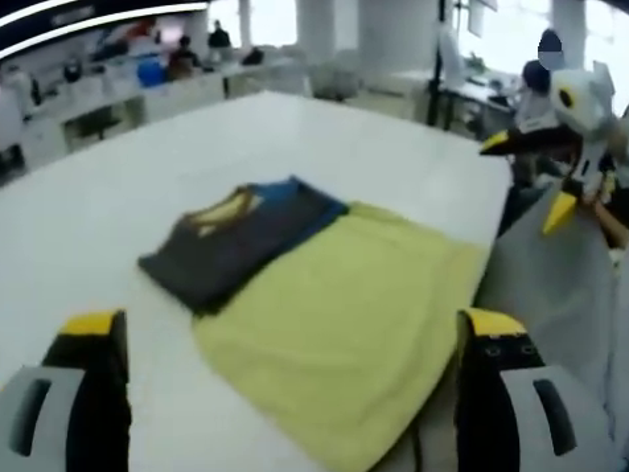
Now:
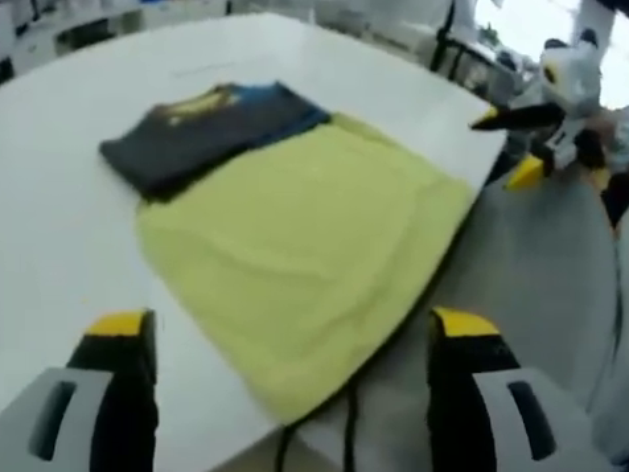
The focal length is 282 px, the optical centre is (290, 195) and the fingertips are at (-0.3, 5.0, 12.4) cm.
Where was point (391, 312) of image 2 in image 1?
[425, 383]
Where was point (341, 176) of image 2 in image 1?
[366, 267]
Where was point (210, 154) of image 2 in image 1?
[246, 264]
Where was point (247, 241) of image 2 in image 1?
[295, 343]
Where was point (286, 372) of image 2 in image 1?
[345, 443]
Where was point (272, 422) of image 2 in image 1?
out of view
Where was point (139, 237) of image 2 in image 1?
[200, 351]
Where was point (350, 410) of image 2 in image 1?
[416, 456]
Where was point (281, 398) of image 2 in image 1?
[344, 463]
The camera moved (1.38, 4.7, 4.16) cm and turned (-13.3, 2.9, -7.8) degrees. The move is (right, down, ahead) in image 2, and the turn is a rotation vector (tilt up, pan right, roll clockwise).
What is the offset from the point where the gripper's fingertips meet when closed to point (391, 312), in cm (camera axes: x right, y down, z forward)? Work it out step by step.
Same point in image 1: (425, 383)
Lens distortion: too large to triangulate
Depth by eye ≈ 21.7 cm
Right of the camera ≈ 8.8 cm
Down from the camera ≈ 10.1 cm
From the fingertips = (right, down, depth) - fingertips = (8.8, 10.1, 21.7) - (-0.3, 5.0, 12.4) = (9.1, 5.1, 9.3) cm
Between the fingers? no
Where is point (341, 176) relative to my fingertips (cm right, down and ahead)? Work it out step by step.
Same point in image 1: (366, 267)
Lens distortion: too large to triangulate
Depth by eye ≈ 33.9 cm
Right of the camera ≈ 6.3 cm
Down from the camera ≈ -2.3 cm
From the fingertips = (right, down, depth) - fingertips = (6.3, -2.3, 33.9) - (-0.3, 5.0, 12.4) = (6.6, -7.3, 21.5) cm
Between the fingers? no
